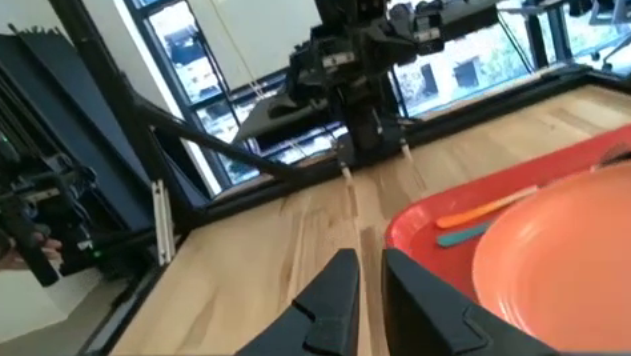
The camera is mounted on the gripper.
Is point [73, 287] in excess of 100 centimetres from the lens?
Yep.
